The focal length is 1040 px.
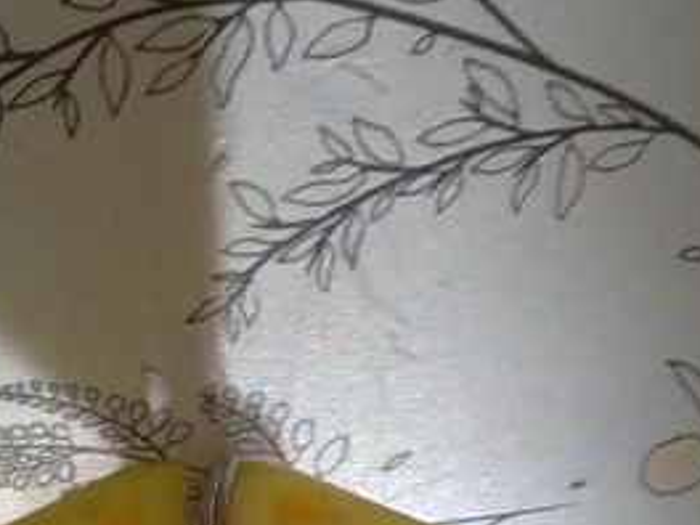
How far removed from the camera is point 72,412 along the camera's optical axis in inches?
3.59

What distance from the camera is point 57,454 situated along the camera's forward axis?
9.3 cm

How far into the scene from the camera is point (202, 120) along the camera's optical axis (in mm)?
81

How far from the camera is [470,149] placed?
90 mm

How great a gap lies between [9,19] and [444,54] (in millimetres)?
35

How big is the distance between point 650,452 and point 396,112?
5.0 cm

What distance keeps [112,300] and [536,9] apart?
0.140 feet

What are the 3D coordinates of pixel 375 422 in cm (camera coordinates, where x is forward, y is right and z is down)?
(10.2, 0.2, 1.5)

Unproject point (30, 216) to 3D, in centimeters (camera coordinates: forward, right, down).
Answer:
(8.1, -2.6, -0.4)

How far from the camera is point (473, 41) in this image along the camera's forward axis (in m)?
0.09

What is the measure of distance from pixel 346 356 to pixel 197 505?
21 mm

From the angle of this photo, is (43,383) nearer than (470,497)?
Yes

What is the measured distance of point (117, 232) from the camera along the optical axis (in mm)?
84

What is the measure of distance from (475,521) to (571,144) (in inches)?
1.63

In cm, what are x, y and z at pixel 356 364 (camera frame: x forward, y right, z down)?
(9.8, 0.0, 0.9)

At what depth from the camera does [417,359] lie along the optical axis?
10.0 centimetres

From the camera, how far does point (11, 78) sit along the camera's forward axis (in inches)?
2.94

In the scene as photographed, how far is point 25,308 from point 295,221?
2.4 centimetres

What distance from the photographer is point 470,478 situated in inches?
4.29
